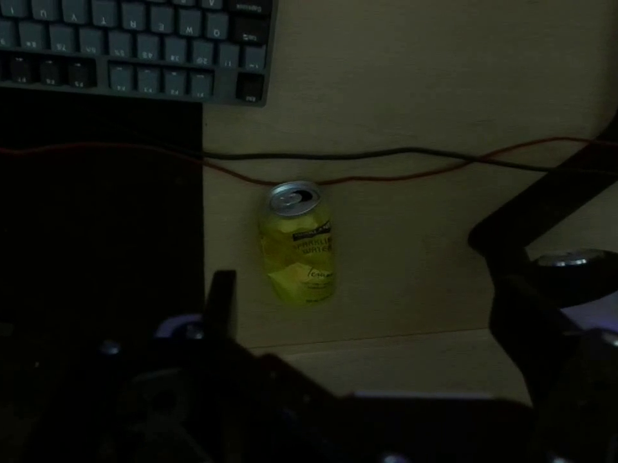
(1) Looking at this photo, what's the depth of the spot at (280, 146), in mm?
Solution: About 433 mm.
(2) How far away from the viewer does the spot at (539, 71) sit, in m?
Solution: About 0.444 m.
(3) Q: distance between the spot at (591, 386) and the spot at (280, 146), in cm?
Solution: About 36.5 cm.
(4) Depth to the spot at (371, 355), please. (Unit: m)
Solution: About 0.638 m.
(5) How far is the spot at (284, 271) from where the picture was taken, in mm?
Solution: About 464 mm.
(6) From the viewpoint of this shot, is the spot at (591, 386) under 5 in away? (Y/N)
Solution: Y.
